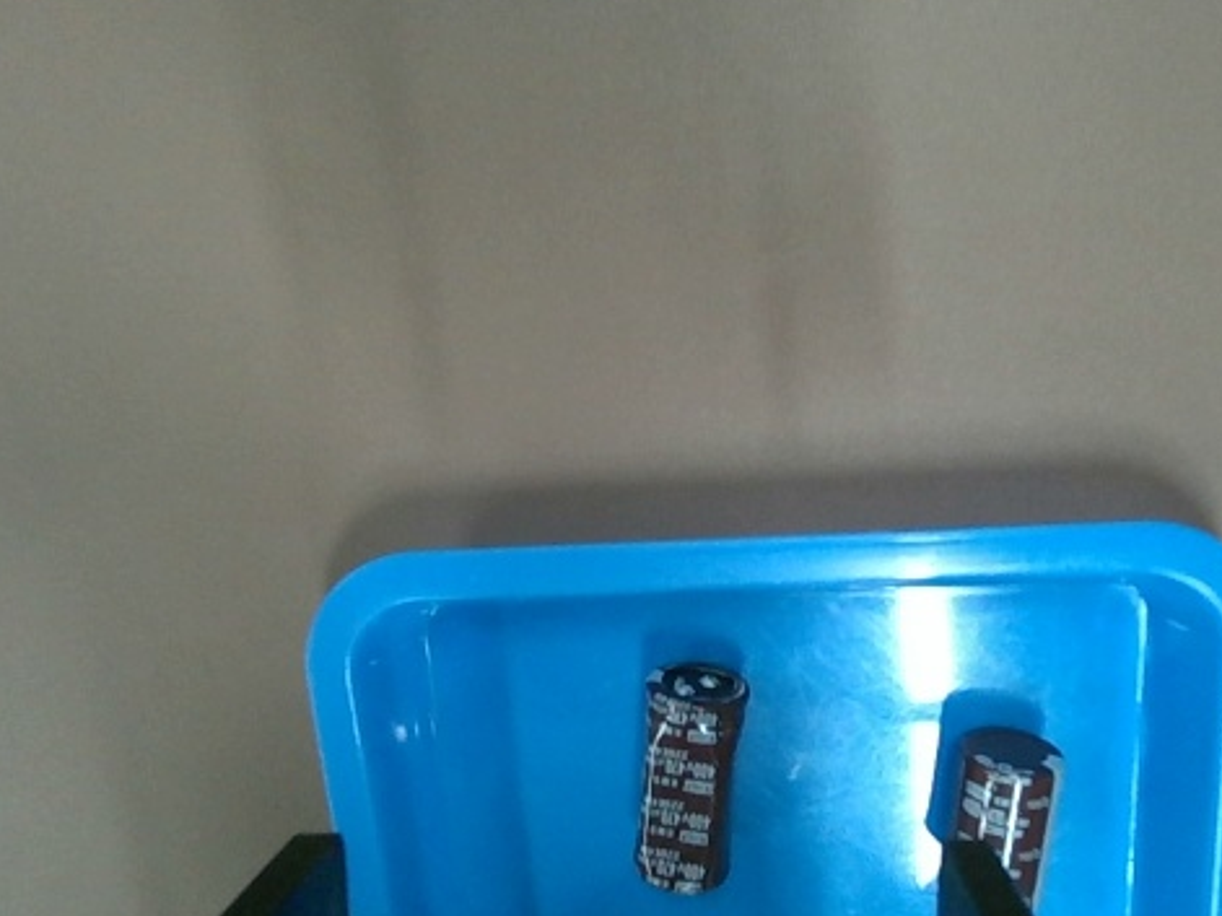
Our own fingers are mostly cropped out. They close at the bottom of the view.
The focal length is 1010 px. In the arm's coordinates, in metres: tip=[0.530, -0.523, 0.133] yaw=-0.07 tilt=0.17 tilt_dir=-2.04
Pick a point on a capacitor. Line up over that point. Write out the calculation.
Capacitor: at (694, 701)
Spot straight below the gripper: (702, 607)
Gap right in the image ~ -0.001 m
Gap up in the image ~ -0.017 m
Image right, in the arm's axes = (cos(yaw), sin(yaw)) = (cos(-0.07), sin(-0.07)) = (0.998, -0.070)
Image up, in the arm's axes = (-sin(yaw), cos(yaw)) = (0.070, 0.998)
Move = gap right * image right + gap up * image up = -0.001 * (0.998, -0.070) + (-0.017) * (0.070, 0.998) = (-0.002, -0.017) m
Goal = tip + move = (0.530, -0.523) + (-0.002, -0.017) = (0.528, -0.540) m
Distance to move = sqrt((-0.002)**2 + (-0.017)**2) = 0.017 m
Lined up before moving (within 0.02 m)? 0.017 < 0.02, so yes
